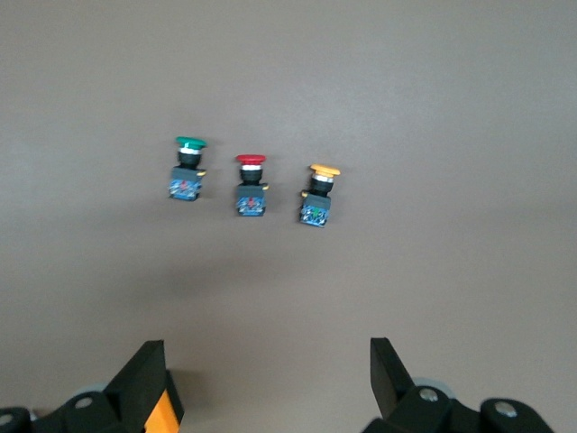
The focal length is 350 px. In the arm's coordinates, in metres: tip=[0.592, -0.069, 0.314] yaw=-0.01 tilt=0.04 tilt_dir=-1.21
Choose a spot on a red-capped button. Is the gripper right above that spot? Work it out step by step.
Red-capped button: pixel (247, 160)
Going straight down, the gripper lands at: (277, 225)
Gap right in the image ≈ -0.035 m
Gap up in the image ≈ 0.090 m
Image right, in the arm's axes = (cos(yaw), sin(yaw)) = (cos(-0.01), sin(-0.01)) = (1.000, -0.010)
Image up, in the arm's axes = (-sin(yaw), cos(yaw)) = (0.010, 1.000)
Move = gap right × image right + gap up × image up = -0.035 × (1.000, -0.010) + 0.090 × (0.010, 1.000) = (-0.034, 0.090) m
New position = tip + move = (0.592, -0.069) + (-0.034, 0.090) = (0.558, 0.021) m
Distance to move = √((-0.034)² + 0.090²) = 0.096 m
Lined up (within 0.02 m)? 0.096 ≥ 0.02, so no
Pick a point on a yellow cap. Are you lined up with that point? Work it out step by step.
Yellow cap: pixel (323, 170)
Going straight down, the gripper lands at: (277, 225)
Gap right in the image ≈ 0.060 m
Gap up in the image ≈ 0.076 m
Image right, in the arm's axes = (cos(yaw), sin(yaw)) = (cos(-0.01), sin(-0.01)) = (1.000, -0.010)
Image up, in the arm's axes = (-sin(yaw), cos(yaw)) = (0.010, 1.000)
Move = gap right × image right + gap up × image up = 0.060 × (1.000, -0.010) + 0.076 × (0.010, 1.000) = (0.061, 0.075) m
New position = tip + move = (0.592, -0.069) + (0.061, 0.075) = (0.653, 0.006) m
Distance to move = √(0.061² + 0.075²) = 0.097 m
Lined up (within 0.02 m)? 0.097 ≥ 0.02, so no
